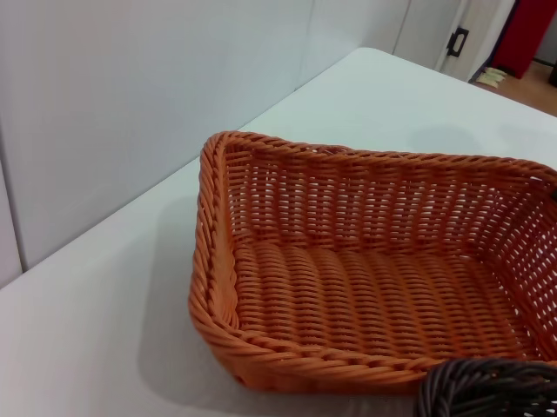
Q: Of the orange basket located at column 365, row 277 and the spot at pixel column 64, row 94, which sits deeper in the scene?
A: The orange basket located at column 365, row 277
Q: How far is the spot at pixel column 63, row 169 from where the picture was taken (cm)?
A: 37.6 cm
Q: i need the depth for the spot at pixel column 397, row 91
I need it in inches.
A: 27.4 in
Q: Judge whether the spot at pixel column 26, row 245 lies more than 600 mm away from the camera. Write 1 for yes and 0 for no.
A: 0
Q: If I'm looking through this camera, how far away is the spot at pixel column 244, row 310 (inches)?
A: 14.9 in
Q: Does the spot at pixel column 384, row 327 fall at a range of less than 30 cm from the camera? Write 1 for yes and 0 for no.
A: 0
